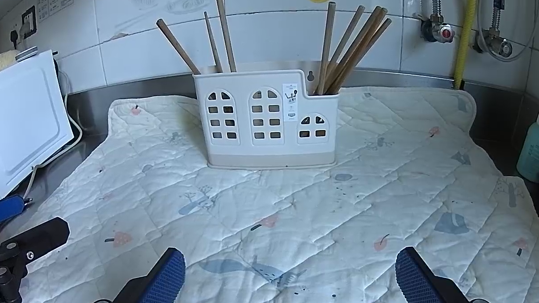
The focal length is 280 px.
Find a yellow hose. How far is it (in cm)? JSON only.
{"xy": [469, 1], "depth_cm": 34.4}
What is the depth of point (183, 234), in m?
0.285
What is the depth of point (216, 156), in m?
0.397
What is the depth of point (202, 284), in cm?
23.0
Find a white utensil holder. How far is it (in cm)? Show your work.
Position in the image: (260, 115)
Opposite edges: (201, 117), (336, 112)
Size in the image = √((336 − 201)² + (117 − 112)²) = 135 px
Physical size ≈ 18.6 cm
Depth = focal length × physical size / size in the image = 280 × 18.6 / 135 = 38.6 cm
